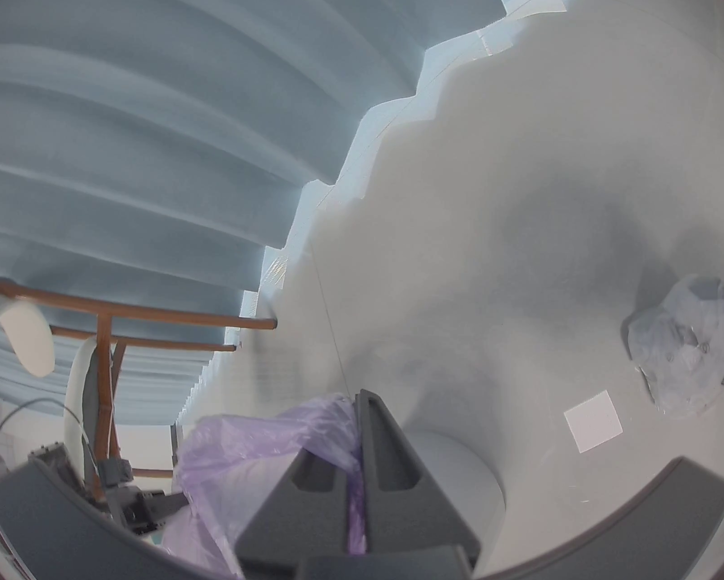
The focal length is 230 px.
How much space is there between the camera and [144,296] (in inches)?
19.24

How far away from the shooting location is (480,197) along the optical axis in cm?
24.3

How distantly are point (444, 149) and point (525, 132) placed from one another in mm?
112

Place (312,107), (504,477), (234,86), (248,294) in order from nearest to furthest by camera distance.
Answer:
(504,477) → (234,86) → (312,107) → (248,294)

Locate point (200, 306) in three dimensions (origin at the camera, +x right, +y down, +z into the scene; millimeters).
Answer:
(-475, 53, 602)

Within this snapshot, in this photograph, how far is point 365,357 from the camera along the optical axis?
1.083 ft

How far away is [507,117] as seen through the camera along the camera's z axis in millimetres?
221

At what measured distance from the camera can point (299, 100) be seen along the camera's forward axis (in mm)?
309

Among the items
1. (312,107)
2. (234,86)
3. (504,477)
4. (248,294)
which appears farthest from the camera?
(248,294)

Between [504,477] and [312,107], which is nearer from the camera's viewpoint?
[504,477]

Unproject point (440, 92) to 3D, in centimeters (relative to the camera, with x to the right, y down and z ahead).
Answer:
(13.0, -31.8, 29.5)

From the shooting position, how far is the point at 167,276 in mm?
506

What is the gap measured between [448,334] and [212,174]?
1.551 ft

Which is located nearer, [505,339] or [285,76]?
[505,339]

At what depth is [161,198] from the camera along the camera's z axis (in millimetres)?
312

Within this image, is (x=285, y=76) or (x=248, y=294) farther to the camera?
(x=248, y=294)

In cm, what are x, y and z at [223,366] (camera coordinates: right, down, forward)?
(-54.5, 30.6, 81.7)

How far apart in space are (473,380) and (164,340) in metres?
0.827

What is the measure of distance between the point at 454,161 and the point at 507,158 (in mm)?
71

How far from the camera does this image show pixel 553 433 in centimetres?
16.0

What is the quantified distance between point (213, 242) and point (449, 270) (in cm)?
51.7

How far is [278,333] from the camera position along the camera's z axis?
0.524 meters

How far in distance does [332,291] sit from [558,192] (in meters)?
0.350
